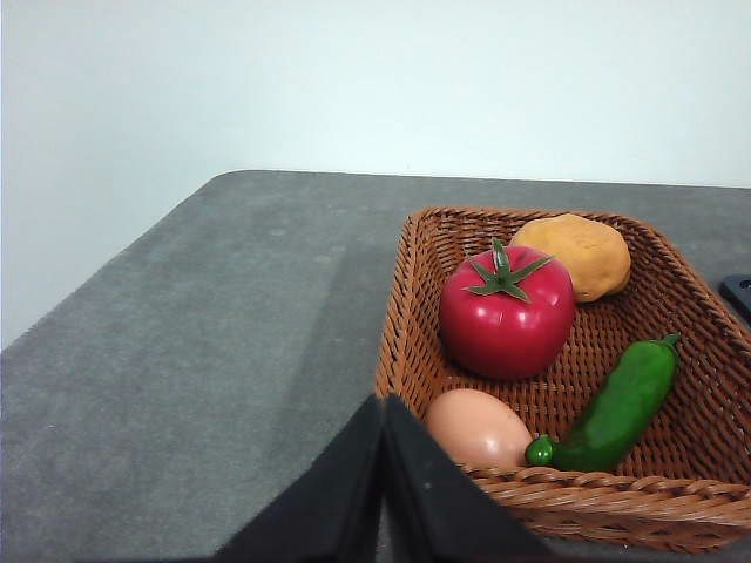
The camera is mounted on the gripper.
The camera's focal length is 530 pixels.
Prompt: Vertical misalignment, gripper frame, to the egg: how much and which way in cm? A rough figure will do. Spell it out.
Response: down: eight centimetres

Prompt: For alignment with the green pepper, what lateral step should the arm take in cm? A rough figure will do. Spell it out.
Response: right: twelve centimetres

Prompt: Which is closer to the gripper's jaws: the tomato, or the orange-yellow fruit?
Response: the tomato

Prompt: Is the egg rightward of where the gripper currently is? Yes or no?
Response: yes

